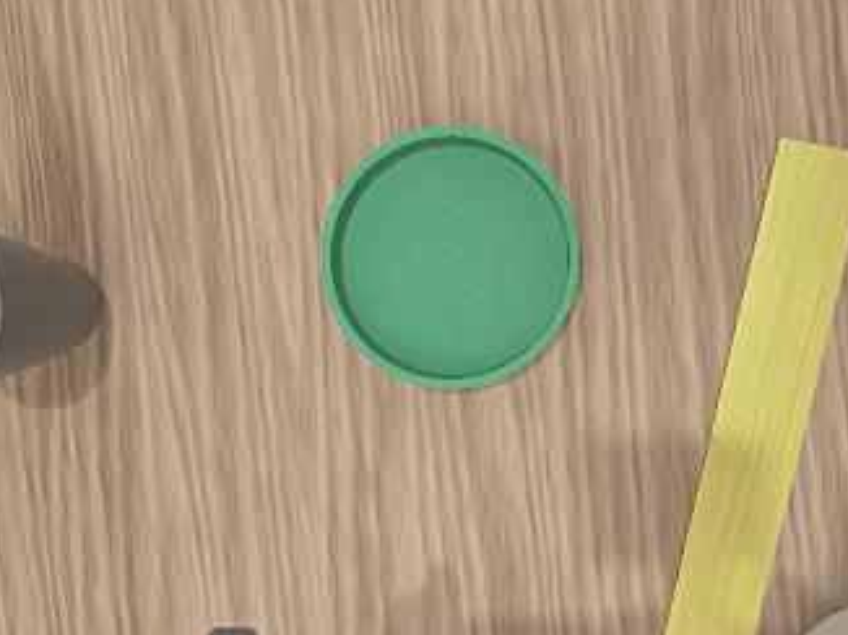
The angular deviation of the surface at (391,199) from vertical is 90°.
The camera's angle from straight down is 9°.
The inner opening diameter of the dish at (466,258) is 7.5 cm.
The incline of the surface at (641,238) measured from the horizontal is 0°.
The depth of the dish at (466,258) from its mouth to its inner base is 1.2 cm.
